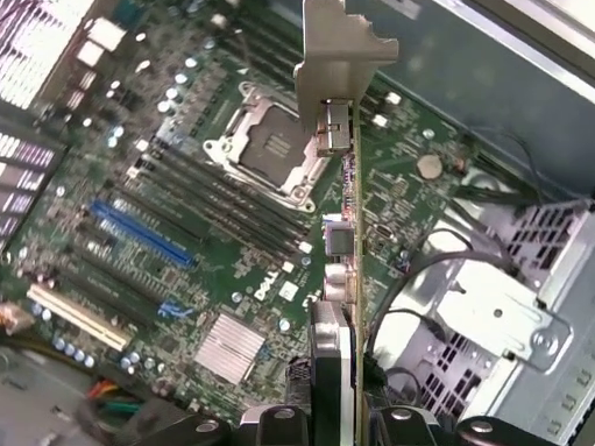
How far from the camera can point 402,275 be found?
371 millimetres

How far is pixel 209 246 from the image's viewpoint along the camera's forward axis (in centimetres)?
37.2

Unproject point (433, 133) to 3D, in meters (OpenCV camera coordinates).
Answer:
(0.112, -0.073, 0.375)

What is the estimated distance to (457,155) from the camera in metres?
0.373

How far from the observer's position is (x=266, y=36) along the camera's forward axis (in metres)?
0.374

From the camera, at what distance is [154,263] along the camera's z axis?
0.372 metres

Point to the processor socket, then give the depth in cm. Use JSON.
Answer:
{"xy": [273, 149], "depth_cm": 37.2}

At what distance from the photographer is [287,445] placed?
0.292 feet

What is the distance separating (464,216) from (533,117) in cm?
11.6

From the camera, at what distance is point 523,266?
1.090 feet

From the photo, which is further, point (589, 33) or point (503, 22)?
point (589, 33)

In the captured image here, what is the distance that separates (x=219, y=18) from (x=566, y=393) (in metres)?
0.365

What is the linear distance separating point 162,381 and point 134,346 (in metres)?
0.036

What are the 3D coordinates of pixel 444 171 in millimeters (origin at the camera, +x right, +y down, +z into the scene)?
(120, -42, 373)

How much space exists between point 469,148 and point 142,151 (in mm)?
265

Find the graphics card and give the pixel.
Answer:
(339, 249)

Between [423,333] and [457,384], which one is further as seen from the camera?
[423,333]

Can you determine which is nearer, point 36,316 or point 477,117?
point 477,117

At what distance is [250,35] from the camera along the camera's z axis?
1.227 feet
